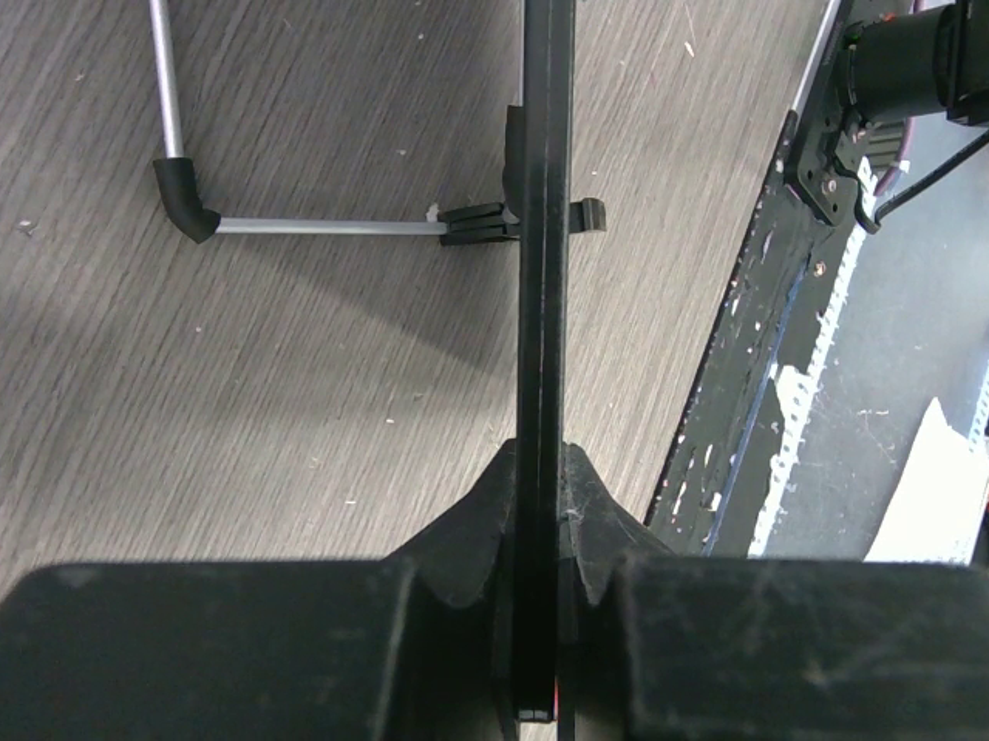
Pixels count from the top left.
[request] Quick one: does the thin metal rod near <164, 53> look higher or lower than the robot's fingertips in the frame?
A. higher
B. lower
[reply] A
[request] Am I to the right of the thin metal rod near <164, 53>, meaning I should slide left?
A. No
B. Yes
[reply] B
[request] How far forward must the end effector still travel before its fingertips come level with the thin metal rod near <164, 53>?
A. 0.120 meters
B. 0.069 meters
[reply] A
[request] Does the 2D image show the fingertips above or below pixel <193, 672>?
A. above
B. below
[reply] A
